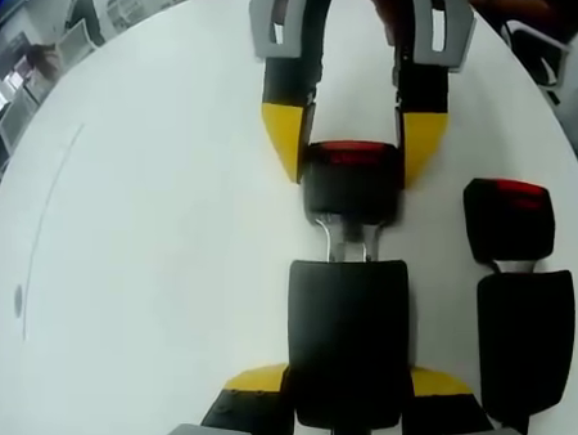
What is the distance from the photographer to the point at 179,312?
0.476 feet

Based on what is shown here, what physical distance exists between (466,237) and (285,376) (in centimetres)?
11.9

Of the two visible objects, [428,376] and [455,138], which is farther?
[455,138]

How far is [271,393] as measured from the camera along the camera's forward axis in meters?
0.079

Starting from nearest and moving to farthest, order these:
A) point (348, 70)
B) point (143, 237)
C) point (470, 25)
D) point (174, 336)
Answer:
point (470, 25), point (174, 336), point (143, 237), point (348, 70)

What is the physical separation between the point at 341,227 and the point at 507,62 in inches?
10.82

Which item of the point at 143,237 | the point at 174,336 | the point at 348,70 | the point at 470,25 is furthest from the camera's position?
the point at 348,70

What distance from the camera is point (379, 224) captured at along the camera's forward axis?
0.449 ft

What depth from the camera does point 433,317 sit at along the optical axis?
0.382ft

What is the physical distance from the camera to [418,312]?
0.119 m

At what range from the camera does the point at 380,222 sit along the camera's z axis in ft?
0.443

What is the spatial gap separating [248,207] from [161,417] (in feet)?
0.464

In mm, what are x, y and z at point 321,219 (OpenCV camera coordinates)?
(17, 1, 142)

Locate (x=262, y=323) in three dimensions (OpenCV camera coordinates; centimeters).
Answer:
(-1.5, 5.4, 13.4)

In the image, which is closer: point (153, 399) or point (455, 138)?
point (153, 399)

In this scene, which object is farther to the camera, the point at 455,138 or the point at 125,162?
the point at 125,162

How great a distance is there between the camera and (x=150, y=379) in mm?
131

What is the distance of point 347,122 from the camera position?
17.7 cm

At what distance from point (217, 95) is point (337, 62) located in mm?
107

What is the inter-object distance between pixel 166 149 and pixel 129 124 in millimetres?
87

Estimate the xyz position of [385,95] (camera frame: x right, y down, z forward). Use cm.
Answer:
(6.9, -9.4, 18.4)

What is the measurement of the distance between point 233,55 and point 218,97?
0.071 metres

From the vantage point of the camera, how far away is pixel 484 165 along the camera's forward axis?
0.476 ft
